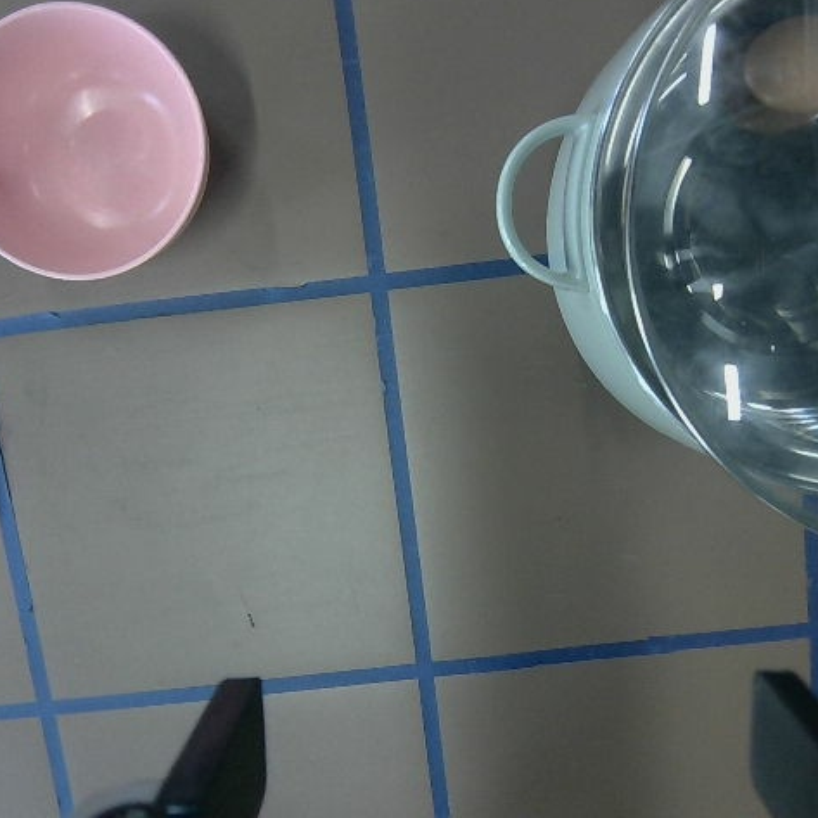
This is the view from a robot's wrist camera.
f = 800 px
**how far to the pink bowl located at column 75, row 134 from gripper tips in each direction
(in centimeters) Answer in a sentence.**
The arm brings its fingertips to the pink bowl located at column 75, row 134 by translating the gripper 21.1 cm to the left, 17.6 cm up and 29.5 cm forward.

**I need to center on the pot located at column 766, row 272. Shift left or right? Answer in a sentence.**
The pot located at column 766, row 272 is positioned to the gripper's right.

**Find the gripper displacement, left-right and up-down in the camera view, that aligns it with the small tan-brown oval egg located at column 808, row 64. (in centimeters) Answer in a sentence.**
The planar move that aligns the end effector with the small tan-brown oval egg located at column 808, row 64 is 15.6 cm to the right and 19.1 cm up.

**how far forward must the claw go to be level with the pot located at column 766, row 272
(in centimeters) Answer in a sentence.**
The forward offset of the pot located at column 766, row 272 from the gripper's fingertips along the approach axis is 26.6 cm.

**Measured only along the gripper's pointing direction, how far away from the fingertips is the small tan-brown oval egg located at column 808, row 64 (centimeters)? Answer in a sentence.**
The remaining forward travel before the fingers are even with the small tan-brown oval egg located at column 808, row 64 is 22.3 cm.

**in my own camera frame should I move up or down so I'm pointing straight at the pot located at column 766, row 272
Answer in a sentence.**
Per the wrist feed, pointing the jaws at the pot located at column 766, row 272 needs a move up.

